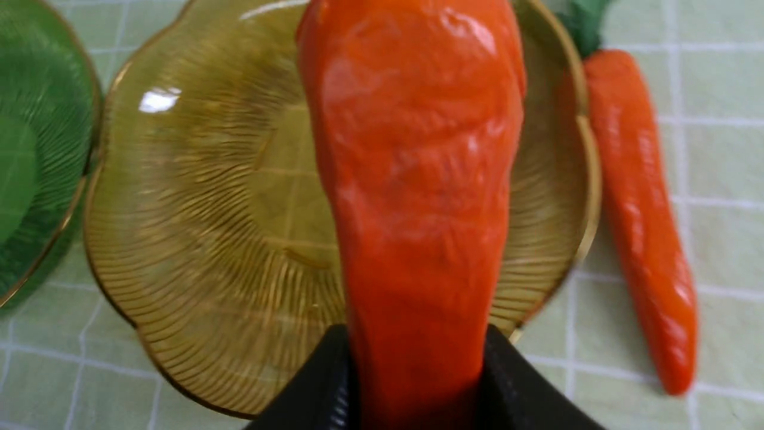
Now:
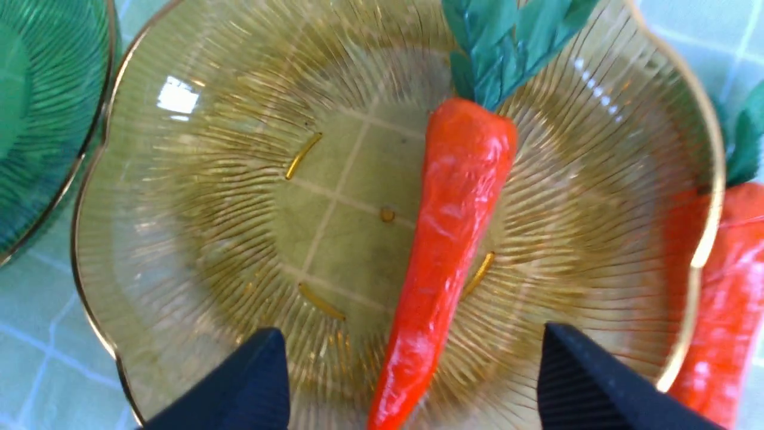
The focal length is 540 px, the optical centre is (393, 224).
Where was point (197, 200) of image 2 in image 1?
[186, 204]
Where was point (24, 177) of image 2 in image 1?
[43, 225]
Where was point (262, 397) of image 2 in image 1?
on the gripper
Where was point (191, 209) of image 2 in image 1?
[182, 211]
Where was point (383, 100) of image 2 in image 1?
hidden
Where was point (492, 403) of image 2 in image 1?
hidden
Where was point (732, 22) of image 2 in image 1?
out of view
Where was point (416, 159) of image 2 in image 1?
hidden
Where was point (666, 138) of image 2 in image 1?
[536, 52]
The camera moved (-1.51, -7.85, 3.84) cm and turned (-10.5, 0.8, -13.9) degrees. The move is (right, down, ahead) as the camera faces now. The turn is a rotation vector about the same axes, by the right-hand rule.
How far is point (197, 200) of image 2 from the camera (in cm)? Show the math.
Same point in image 1: (186, 204)
Lens distortion: small
With the camera's turn undone = (186, 204) rotated by (10.5, -0.8, 13.9) degrees = (194, 51)
Shift in y = 51 - 200 = -149 px
Pixels from centre = 51 - 224 = -173 px
Depth = (focal length * move down - pixels from centre * move ahead) / shift = (540 * (-7.85) - (-173) * 3.84) / (-149) = (-4239 - (-664.32)) / (-149) = -3574.68 / (-149) = 24.0 cm
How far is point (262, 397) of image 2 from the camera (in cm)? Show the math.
Same point in image 1: it moves with the camera, so can't triangulate
Depth by eye ~ 9.9 cm
